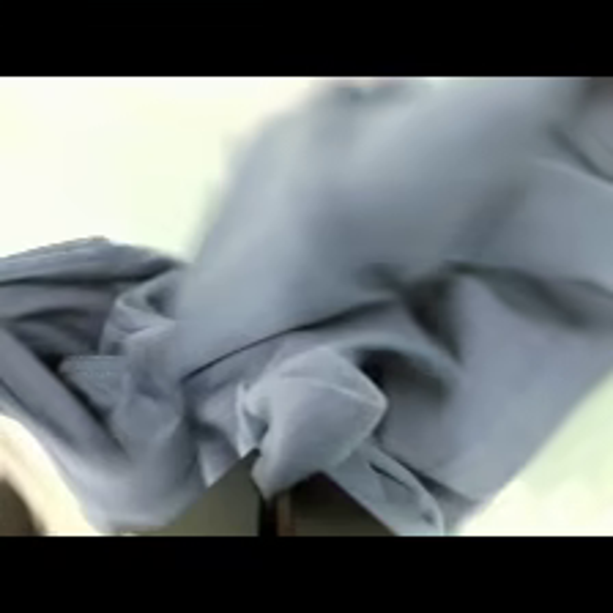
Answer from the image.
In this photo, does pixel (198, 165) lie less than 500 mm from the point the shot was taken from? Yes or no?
yes
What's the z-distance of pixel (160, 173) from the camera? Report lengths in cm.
37.1 cm
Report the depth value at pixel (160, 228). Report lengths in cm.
38.1 cm
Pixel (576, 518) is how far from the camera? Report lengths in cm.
24.2 cm
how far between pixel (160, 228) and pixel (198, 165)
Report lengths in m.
0.053 m
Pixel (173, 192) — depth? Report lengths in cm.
36.5 cm
